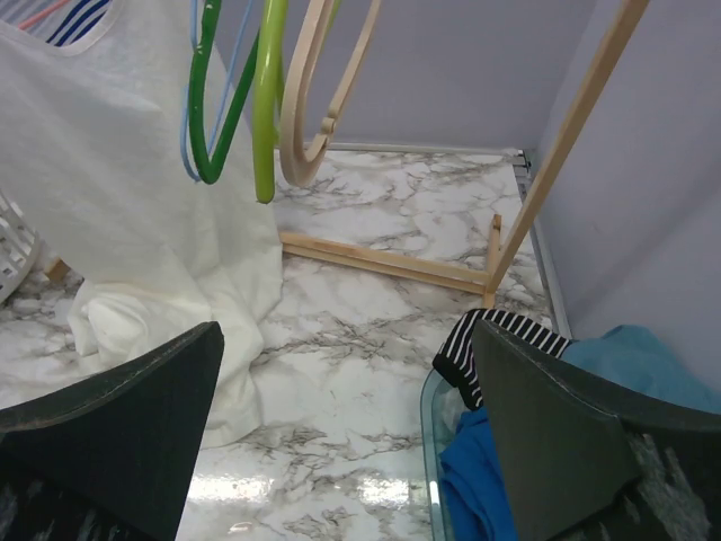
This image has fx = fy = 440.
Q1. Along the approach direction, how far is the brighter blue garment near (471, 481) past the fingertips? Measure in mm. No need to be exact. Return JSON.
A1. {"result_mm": 40}

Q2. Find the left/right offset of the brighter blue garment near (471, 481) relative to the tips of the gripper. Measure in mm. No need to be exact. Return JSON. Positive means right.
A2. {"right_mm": 113}

